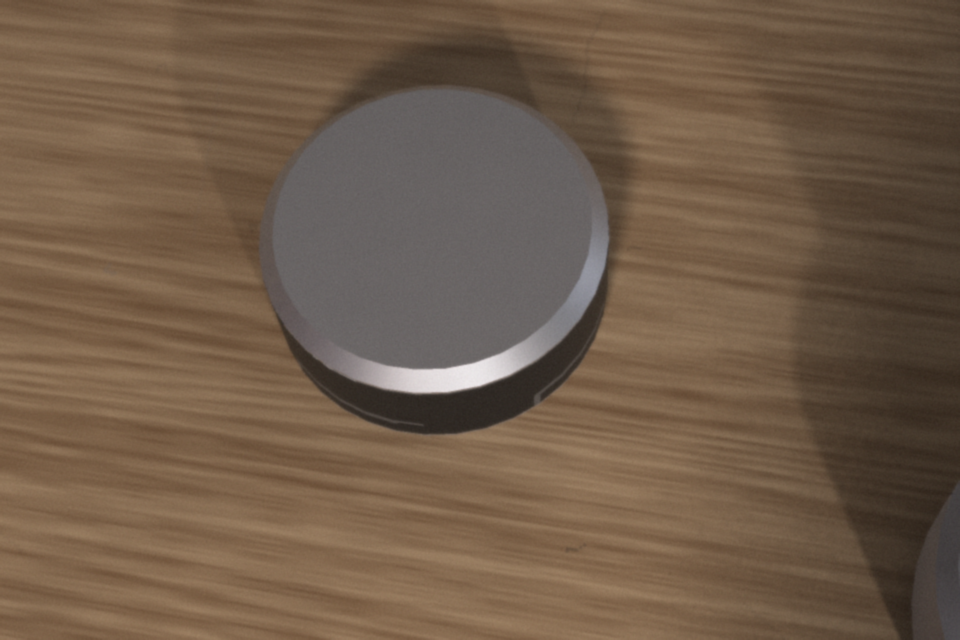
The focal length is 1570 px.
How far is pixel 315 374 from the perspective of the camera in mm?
382

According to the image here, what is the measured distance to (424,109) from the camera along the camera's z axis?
1.283 ft

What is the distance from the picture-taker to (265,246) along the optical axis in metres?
0.379

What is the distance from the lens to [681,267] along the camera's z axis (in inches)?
16.03

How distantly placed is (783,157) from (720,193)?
2.0 cm

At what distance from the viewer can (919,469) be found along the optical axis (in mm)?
380

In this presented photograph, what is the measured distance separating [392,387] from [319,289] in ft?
0.098

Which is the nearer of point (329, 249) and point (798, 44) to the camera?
point (329, 249)

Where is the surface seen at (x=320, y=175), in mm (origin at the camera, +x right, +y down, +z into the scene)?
(-39, -35, 385)

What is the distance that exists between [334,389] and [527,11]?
0.132 m

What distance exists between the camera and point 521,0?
447mm

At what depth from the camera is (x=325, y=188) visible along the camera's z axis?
1.256 ft

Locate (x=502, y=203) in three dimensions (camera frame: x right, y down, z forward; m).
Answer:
(0.005, -0.028, 0.378)

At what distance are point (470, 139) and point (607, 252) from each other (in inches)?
1.75

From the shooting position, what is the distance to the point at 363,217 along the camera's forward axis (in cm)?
37.9

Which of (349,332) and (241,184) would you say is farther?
(241,184)

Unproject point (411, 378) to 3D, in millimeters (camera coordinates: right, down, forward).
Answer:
(-16, 13, 361)

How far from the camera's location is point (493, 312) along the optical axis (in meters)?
0.366

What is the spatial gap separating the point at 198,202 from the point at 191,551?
0.321 ft

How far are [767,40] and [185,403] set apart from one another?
0.187 m

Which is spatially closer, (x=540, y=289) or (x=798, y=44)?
(x=540, y=289)
